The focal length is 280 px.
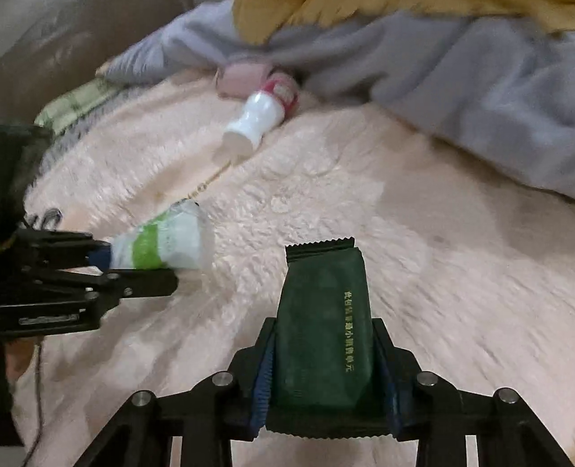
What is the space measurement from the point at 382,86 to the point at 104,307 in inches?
10.92

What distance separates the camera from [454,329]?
0.414 ft

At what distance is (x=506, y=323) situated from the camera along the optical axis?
0.114 meters

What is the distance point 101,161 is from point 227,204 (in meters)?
0.345

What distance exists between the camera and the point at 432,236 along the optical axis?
0.556ft

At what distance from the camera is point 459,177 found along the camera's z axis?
0.190 metres

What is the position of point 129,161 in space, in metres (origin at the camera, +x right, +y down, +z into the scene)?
(-0.239, -0.111, 0.360)

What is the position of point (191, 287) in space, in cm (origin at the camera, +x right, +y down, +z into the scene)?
(-7.2, 3.8, 19.5)

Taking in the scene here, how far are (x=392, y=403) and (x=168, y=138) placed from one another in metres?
0.412

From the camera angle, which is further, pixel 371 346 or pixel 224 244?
pixel 224 244

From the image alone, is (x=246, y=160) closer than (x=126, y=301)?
No

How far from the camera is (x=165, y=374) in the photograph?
154 millimetres

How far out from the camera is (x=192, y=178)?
11.20 inches

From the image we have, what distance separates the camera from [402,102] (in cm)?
21.5

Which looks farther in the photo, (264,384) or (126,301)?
(126,301)

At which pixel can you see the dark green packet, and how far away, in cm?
(323, 319), 9.8 cm

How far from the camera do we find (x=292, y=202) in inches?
8.94

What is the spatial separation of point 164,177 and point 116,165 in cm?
16.9
